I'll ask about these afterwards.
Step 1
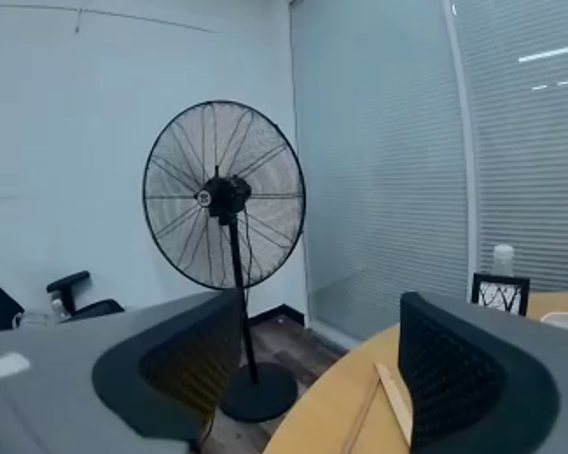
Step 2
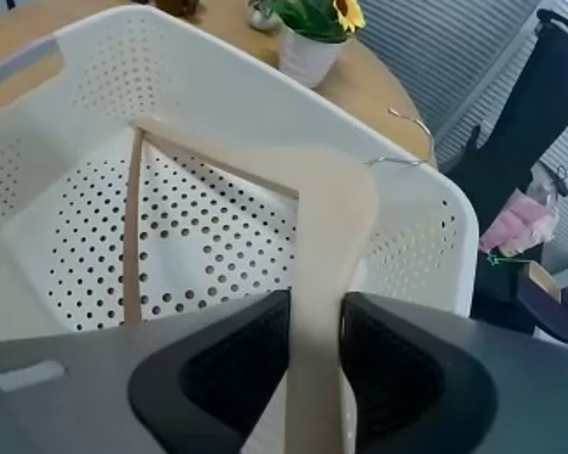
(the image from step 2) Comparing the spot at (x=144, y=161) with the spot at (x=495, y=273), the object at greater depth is the spot at (x=495, y=273).
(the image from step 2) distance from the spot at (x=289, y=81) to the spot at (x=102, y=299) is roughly 23.7 centimeters
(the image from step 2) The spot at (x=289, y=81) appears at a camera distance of 17.2 centimeters.
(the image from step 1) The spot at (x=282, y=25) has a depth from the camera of 149.5 centimeters.
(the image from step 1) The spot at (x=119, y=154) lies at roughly 128.2 centimeters from the camera.
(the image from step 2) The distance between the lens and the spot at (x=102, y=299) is 21.4 centimeters.
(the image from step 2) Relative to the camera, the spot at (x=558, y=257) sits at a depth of 91.9 centimeters.
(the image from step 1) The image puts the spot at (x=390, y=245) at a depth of 118.2 centimeters.
